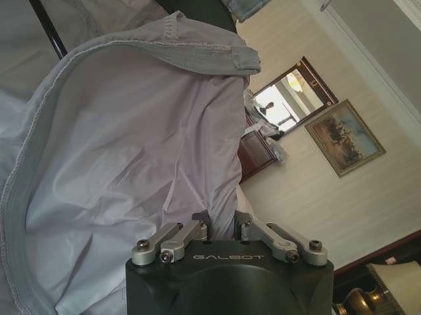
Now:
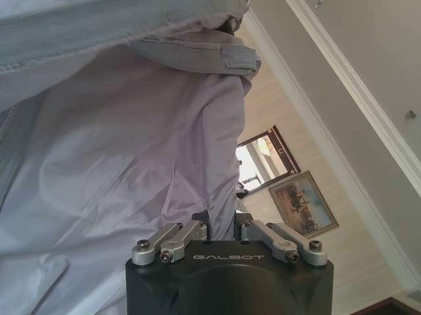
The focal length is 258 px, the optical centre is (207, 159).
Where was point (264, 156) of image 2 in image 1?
[296, 92]
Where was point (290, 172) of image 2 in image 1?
[326, 104]
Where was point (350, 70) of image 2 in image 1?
out of view
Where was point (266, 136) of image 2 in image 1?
[296, 71]
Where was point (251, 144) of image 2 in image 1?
[280, 82]
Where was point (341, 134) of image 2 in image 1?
[382, 50]
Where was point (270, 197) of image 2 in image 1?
[307, 134]
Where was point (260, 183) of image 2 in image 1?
[296, 121]
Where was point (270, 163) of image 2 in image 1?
[303, 99]
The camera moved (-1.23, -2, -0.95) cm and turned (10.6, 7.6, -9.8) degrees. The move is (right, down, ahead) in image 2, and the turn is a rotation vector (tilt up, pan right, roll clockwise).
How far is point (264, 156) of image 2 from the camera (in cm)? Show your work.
Same point in image 1: (296, 92)
Lens distortion: small
Corrected for the turn = (296, 92) rotated by (-10.6, -7.6, 9.8) degrees = (263, 155)
Shift in x = 263 − 264 = -1 px, too small to triangulate
Depth ≈ 366.4 cm
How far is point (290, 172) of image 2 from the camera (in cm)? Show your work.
Same point in image 1: (326, 104)
Lens distortion: small
Corrected for the turn = (326, 104) rotated by (-10.6, -7.6, 9.8) degrees = (288, 171)
Shift in x = 288 − 290 = -2 px, too small to triangulate
Depth ≈ 356.9 cm
